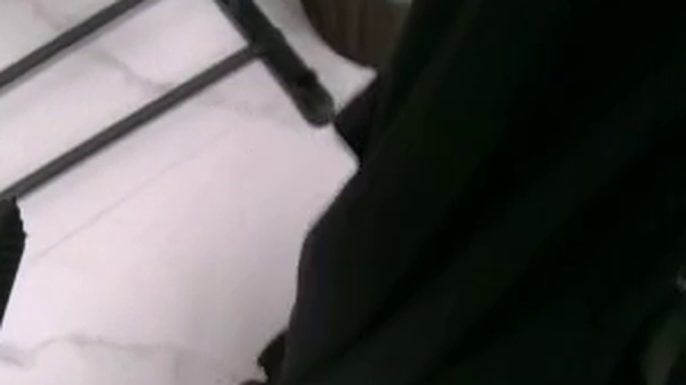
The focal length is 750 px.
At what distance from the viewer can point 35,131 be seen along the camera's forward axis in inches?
36.84

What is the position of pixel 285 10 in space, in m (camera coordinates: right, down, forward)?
(-0.082, -0.252, 1.047)

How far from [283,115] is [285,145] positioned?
0.04m

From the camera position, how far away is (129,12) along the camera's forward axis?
1.03 meters

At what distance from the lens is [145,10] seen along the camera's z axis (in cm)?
103.4

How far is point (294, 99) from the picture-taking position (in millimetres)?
981

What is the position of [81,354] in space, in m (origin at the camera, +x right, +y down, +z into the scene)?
(-0.301, 0.187, 0.819)

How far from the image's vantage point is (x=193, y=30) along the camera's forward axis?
3.362 ft

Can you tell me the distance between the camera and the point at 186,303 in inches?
33.83

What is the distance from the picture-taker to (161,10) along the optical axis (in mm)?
1036

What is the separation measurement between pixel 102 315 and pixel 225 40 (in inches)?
16.33

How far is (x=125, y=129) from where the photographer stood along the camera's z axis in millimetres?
948

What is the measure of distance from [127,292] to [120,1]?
43.0 cm

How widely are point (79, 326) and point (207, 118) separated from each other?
1.037ft

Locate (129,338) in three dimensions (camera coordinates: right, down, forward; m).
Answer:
(-0.248, 0.169, 0.834)

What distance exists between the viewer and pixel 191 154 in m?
0.94

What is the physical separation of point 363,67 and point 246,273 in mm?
331
